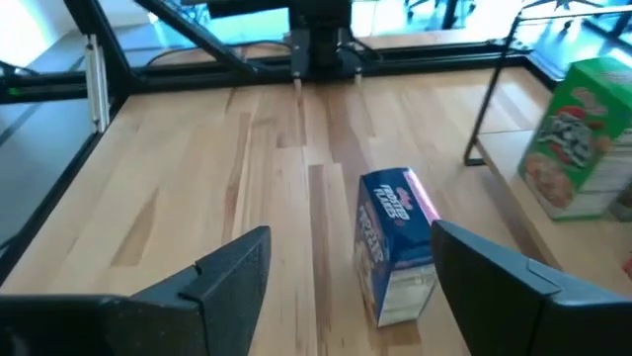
the box at x=396, y=242–the surface at x=90, y=177 distance	423 mm
camera depth of the box at x=396, y=242	198 mm
range to the surface at x=273, y=321	284 mm
distance from camera to the surface at x=214, y=111	525 mm
nearer of the surface at x=435, y=115 and the surface at x=401, y=41	the surface at x=435, y=115
the surface at x=90, y=177 depth (from camera)	424 mm
